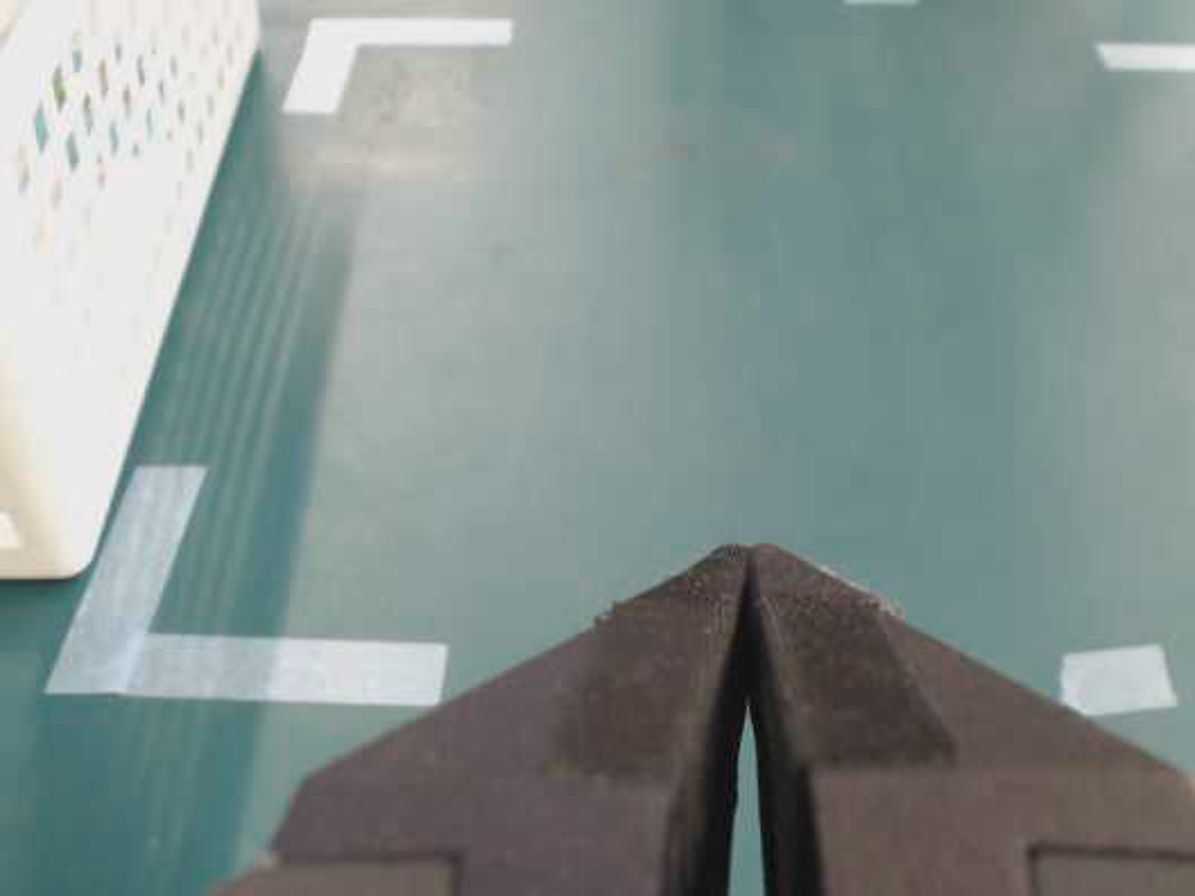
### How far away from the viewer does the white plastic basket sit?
354 mm

